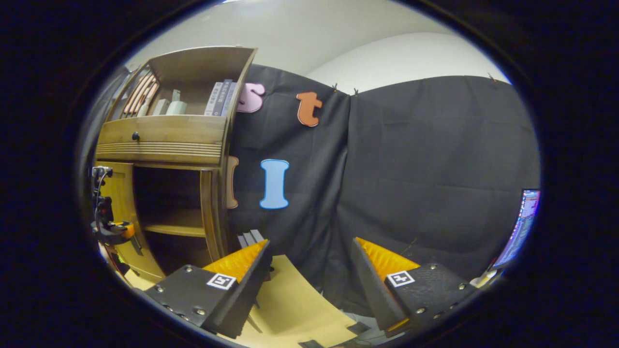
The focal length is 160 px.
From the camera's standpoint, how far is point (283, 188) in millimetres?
788

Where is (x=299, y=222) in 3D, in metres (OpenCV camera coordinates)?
(-0.057, 0.292, 0.834)

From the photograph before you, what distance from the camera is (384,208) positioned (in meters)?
0.669

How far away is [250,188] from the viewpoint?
2.284 ft

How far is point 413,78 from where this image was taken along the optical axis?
23.47 inches

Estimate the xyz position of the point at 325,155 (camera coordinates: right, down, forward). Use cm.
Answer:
(9.6, -14.0, 86.9)

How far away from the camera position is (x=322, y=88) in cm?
85.8

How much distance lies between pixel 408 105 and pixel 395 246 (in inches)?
32.26

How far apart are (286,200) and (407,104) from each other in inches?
35.09

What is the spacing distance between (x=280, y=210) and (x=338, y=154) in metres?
0.504

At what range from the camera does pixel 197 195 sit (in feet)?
1.746

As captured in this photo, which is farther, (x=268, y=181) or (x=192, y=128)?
(x=268, y=181)

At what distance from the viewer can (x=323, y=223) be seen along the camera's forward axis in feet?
3.008

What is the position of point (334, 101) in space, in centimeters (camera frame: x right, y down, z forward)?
(16.8, -57.4, 89.3)

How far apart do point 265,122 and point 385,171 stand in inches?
26.32

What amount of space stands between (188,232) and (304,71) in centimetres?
231.2

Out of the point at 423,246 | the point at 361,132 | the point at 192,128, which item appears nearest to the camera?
the point at 192,128

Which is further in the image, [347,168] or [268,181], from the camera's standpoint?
[347,168]

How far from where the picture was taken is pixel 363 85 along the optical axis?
0.923 metres

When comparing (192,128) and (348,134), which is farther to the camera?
(348,134)

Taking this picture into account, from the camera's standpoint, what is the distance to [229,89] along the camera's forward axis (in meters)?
0.451

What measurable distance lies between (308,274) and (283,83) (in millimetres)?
1444

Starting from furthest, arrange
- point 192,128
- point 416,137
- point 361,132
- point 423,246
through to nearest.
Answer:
point 361,132
point 416,137
point 423,246
point 192,128
